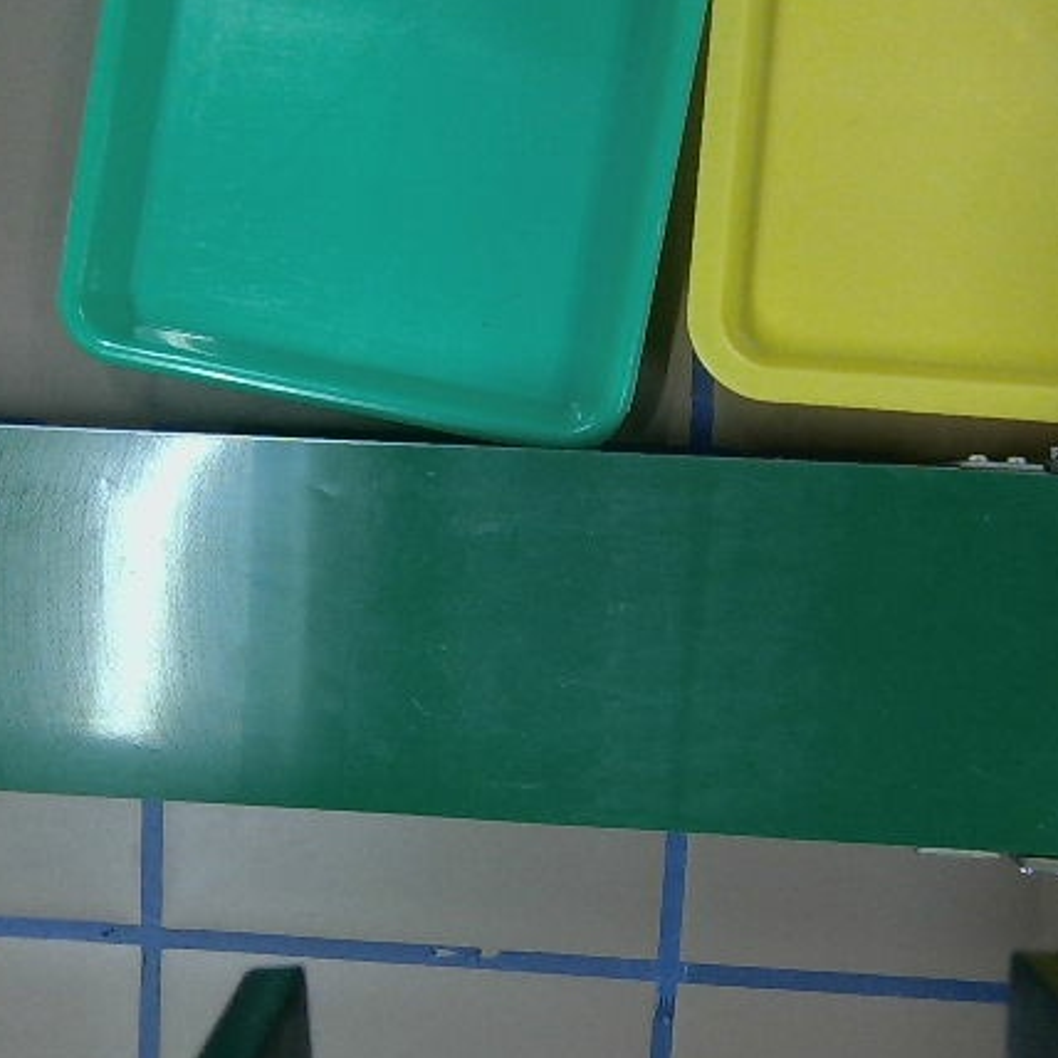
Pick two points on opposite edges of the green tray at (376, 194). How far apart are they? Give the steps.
Real size ≈ 25.2 cm
Edges: (87, 126), (663, 218)
Size in the image = sqrt((663 - 87)^2 + (218 - 126)^2) = 583 px
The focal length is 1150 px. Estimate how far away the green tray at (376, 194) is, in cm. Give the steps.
Distance = focal length * real size / size in the image = 1150 * 25.2 / 583 = 49.7 cm
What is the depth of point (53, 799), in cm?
54.4
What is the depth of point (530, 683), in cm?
45.3
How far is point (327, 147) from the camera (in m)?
0.509
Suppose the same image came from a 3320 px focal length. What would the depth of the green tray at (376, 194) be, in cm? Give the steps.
Distance = focal length * real size / size in the image = 3320 * 25.2 / 583 = 143.5 cm
